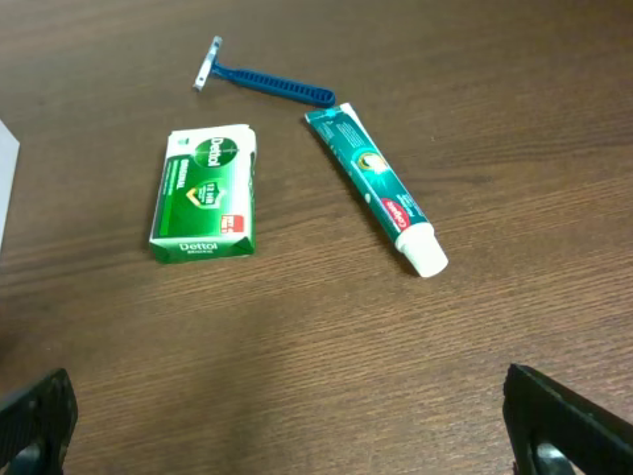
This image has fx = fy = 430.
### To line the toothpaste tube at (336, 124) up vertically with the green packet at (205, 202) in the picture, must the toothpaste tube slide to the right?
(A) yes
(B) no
(B)

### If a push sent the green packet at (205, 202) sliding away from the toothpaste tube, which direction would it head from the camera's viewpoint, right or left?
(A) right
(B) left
(B)

